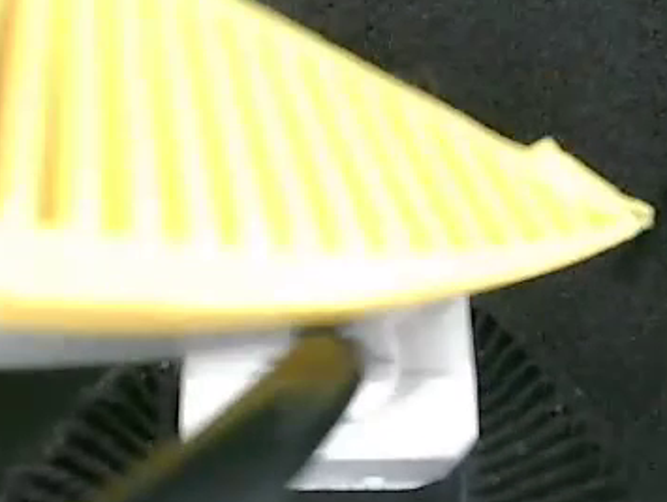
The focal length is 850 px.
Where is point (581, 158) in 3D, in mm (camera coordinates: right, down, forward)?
(58, -22, 199)

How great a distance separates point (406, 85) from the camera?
7.60 inches

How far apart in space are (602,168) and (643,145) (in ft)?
0.039

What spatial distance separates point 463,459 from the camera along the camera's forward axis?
10.1cm

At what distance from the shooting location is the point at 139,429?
10.3 cm

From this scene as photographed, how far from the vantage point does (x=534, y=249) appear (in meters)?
0.063

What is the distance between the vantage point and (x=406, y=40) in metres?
0.193

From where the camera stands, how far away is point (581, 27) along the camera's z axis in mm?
199

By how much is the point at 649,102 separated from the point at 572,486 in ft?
0.437

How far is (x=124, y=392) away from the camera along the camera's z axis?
10.6 cm

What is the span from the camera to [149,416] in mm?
105

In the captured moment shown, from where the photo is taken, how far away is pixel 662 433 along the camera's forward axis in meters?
0.203

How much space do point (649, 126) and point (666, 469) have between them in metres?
0.081

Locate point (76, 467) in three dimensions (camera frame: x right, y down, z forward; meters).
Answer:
(-0.028, 0.024, 0.096)

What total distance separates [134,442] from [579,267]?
12.8 centimetres

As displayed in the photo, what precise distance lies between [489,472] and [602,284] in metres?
0.114

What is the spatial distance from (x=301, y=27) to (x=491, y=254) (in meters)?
0.139

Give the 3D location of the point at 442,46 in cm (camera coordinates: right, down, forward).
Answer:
(2.5, -4.7, 19.4)
